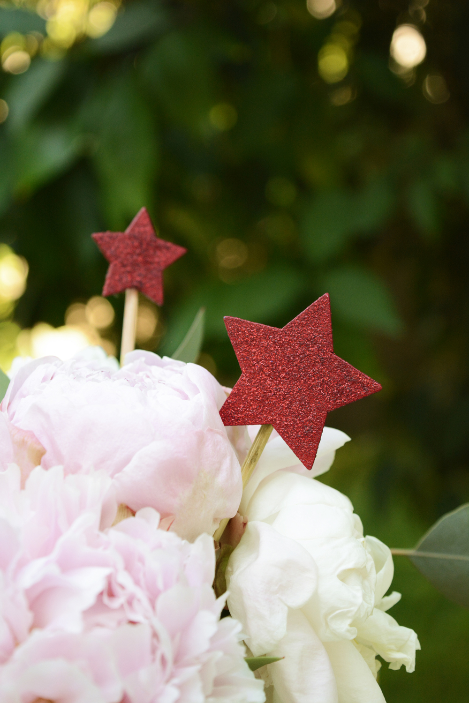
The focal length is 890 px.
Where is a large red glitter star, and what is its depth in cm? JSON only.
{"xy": [291, 377], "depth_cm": 42.1}
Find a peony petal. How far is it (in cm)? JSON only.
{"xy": [268, 584], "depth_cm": 39.0}
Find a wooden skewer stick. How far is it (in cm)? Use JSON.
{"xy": [248, 467], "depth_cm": 42.4}
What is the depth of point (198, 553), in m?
0.37
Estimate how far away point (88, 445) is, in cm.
38.8
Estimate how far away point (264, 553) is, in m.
0.39
